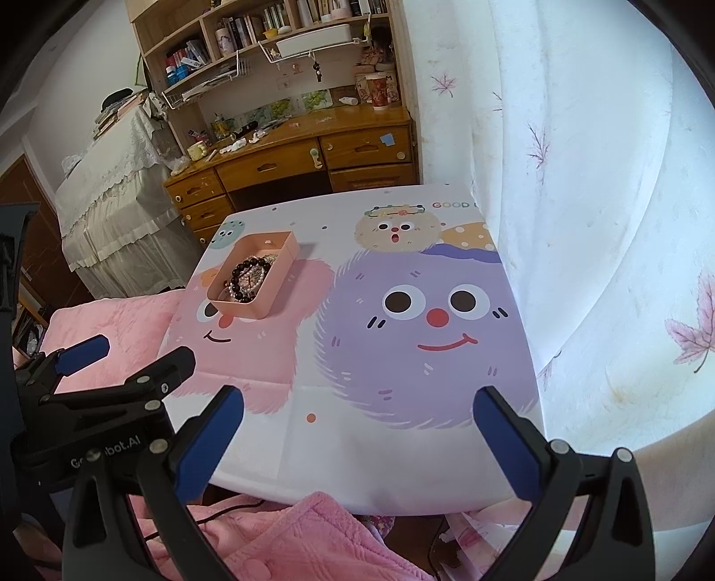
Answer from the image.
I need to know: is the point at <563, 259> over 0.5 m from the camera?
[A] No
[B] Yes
A
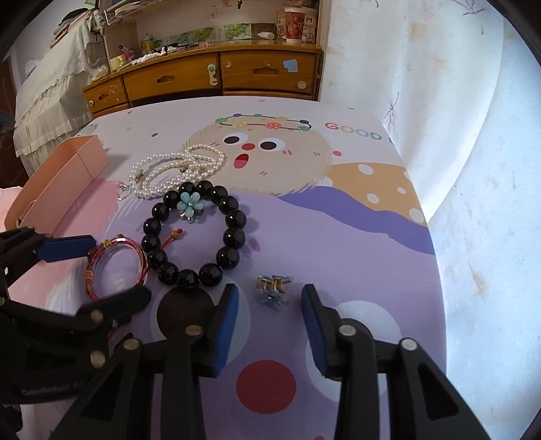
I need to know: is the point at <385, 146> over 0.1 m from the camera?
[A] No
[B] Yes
B
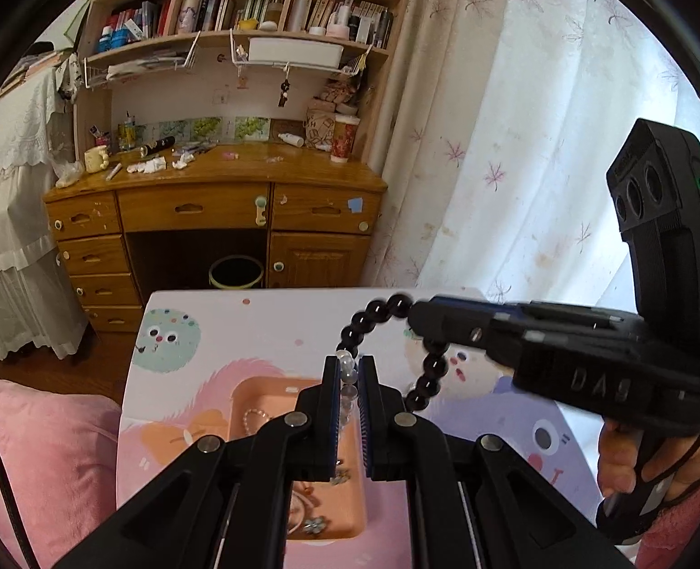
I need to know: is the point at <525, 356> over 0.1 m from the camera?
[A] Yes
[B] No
B
